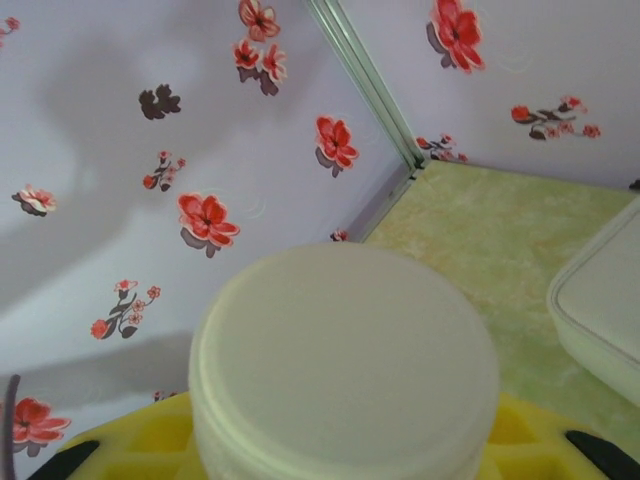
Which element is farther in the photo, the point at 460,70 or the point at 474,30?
the point at 460,70

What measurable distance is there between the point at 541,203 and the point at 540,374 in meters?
0.255

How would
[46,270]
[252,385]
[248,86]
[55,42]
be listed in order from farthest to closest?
[248,86], [46,270], [55,42], [252,385]

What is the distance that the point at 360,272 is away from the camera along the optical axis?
7.2 centimetres

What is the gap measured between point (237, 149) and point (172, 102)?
0.389 ft

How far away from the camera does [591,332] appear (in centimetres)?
34.5

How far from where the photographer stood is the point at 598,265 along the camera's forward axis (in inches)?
14.72

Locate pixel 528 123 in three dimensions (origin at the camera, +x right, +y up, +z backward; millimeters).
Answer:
(293, 167, -550)

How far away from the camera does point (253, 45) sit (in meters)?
0.599

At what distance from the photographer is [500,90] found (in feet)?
1.771

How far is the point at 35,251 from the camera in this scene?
20.60 inches

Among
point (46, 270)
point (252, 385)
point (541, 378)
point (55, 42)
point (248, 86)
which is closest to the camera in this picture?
point (252, 385)

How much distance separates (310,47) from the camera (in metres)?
0.646

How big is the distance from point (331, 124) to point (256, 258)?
0.280 metres

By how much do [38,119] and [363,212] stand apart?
557 millimetres

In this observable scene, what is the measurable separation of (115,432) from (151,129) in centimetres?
57.0

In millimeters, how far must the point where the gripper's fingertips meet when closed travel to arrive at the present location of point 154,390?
685

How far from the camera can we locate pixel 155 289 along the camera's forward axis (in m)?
0.625

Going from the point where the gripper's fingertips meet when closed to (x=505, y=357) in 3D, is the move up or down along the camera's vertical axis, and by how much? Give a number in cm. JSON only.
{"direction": "down", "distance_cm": 10.2}

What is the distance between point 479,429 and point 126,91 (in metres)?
0.603

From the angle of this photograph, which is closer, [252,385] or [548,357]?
[252,385]

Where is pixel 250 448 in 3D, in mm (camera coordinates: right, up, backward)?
(-9, -26, -48)

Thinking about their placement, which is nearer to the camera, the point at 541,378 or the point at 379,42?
the point at 541,378

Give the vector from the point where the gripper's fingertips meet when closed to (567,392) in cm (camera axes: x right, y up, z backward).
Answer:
(25.4, -12.2, -31.0)

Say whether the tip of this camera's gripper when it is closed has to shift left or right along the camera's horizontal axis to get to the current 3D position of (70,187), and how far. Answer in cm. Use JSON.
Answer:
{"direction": "left", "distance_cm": 34.5}

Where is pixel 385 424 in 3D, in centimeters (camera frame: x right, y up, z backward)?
(0.8, -2.4, -5.1)

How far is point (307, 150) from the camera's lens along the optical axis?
70.0 centimetres
